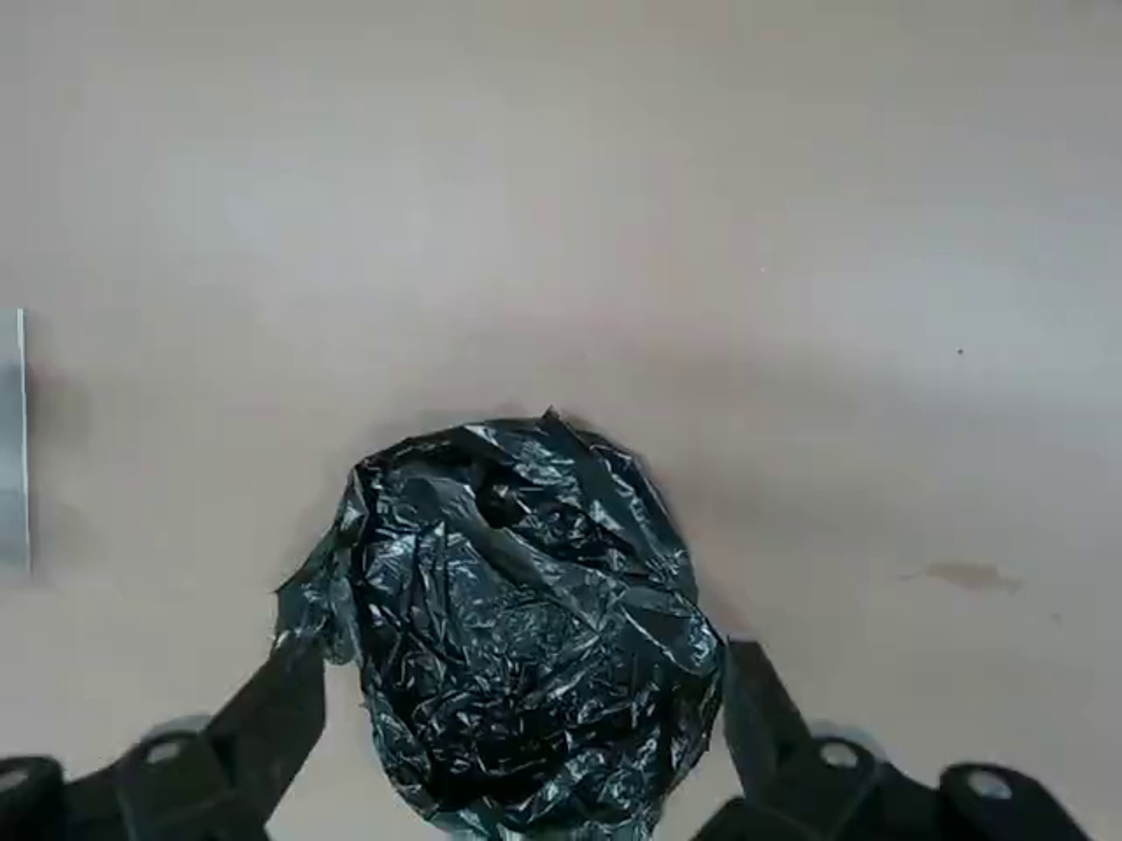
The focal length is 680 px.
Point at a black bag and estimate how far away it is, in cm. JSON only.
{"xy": [512, 731], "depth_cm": 59.1}
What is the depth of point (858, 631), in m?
0.585
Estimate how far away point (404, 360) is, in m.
0.544
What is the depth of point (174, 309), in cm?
53.8
